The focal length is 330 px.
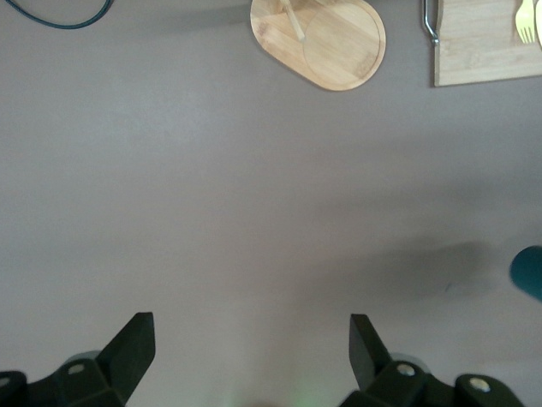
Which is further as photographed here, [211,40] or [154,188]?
[154,188]

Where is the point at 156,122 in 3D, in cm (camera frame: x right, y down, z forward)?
(-19.2, -13.6, 55.7)

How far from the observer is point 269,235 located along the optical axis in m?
0.60

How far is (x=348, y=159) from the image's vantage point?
1.851 feet

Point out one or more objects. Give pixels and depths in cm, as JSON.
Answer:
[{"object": "rack", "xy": [325, 39], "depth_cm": 51.5}]

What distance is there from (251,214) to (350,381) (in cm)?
39.8

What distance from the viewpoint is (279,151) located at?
0.56m

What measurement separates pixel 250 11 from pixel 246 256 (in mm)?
406

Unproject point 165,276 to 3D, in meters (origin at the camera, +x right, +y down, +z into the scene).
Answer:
(-0.197, 0.136, 0.619)

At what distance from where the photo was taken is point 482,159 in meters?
0.56

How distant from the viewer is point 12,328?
2.135 feet

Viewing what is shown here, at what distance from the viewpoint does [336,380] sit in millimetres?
661

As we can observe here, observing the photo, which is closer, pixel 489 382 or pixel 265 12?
pixel 489 382

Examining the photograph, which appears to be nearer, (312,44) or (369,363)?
(369,363)

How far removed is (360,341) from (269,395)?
64.0cm

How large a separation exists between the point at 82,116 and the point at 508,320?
85.6 centimetres

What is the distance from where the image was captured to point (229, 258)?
1.994 feet

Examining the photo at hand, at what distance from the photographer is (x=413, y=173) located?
566 millimetres
